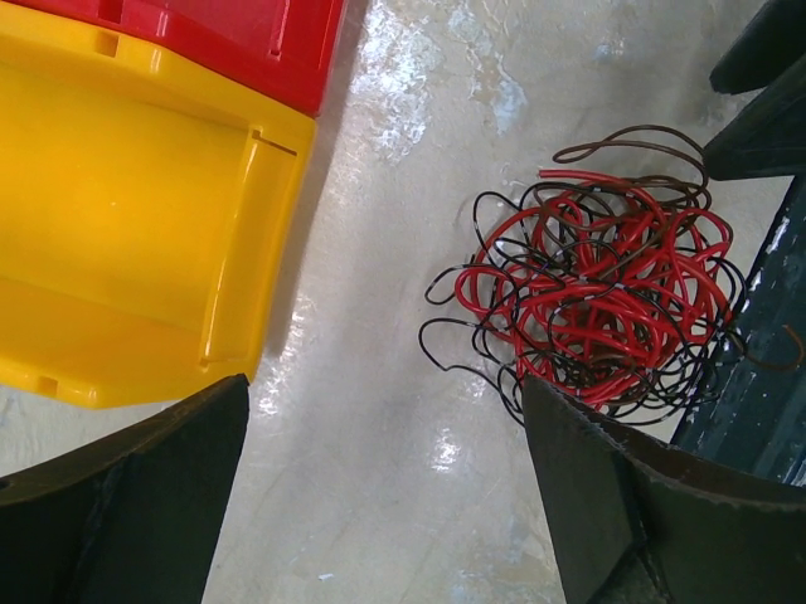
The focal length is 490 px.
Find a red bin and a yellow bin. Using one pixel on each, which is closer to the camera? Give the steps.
Red bin: at (272, 47), depth ≈ 17.7 cm
Yellow bin: at (153, 173), depth ≈ 22.7 cm
Depths: 17.7 < 22.7
Closer to the camera: red bin
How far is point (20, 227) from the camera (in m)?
0.23
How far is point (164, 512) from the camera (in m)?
0.10
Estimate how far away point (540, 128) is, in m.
0.23
